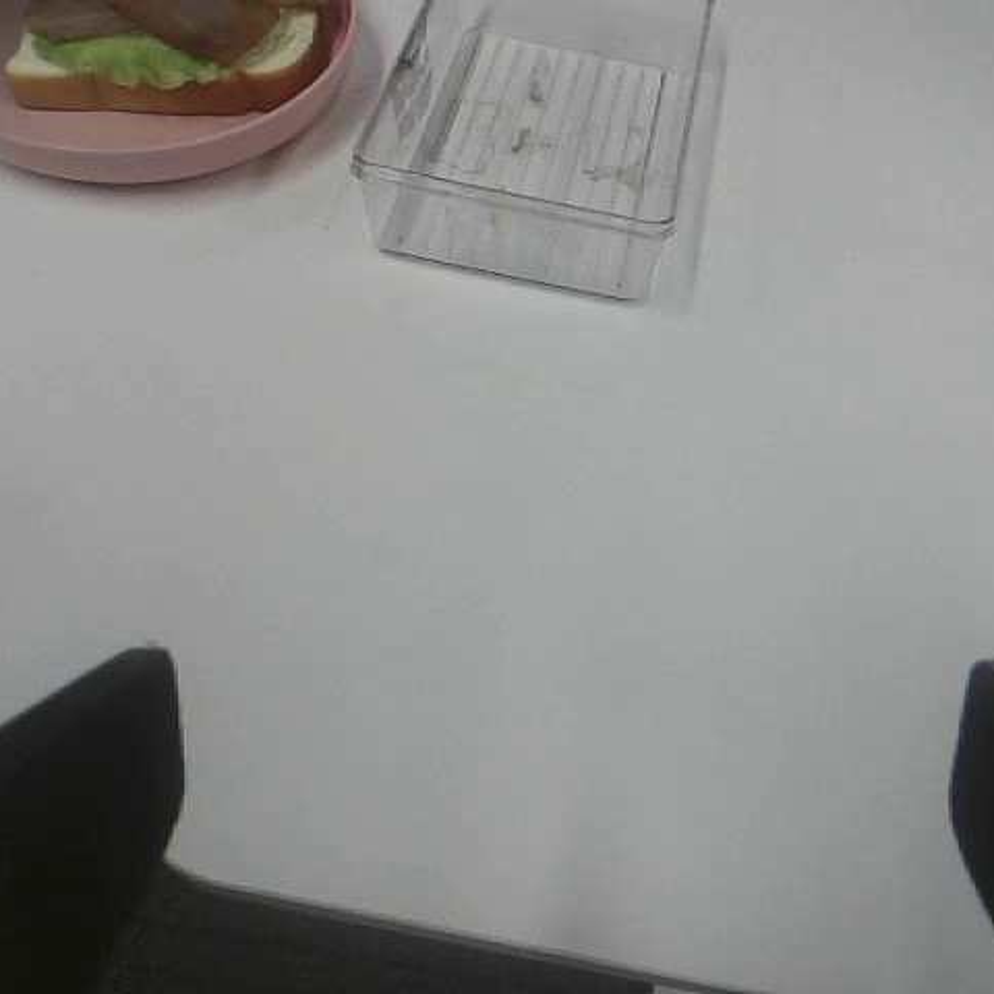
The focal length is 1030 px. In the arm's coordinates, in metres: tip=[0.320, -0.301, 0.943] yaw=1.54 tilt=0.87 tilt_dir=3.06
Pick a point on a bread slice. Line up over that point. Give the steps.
Bread slice: at (276, 71)
Spot straight below the gripper: (517, 913)
Error right in the image: about -0.116 m
Error up in the image: about 0.352 m
Image right, in the arm's axes = (cos(yaw), sin(yaw)) = (cos(1.54), sin(1.54)) = (0.031, 1.000)
Image up, in the arm's axes = (-sin(yaw), cos(yaw)) = (-1.000, 0.031)
Move = error right * image right + error up * image up = -0.116 * (0.031, 1.000) + 0.352 * (-1.000, 0.031) = (-0.356, -0.105) m
Goal = tip + move = (0.320, -0.301) + (-0.356, -0.105) = (-0.036, -0.406) m
Length of the move = sqrt((-0.356)^2 + (-0.105)^2) = 0.371 m
Lined up to begin with (within 0.02 m)? 0.371 >= 0.02, so no
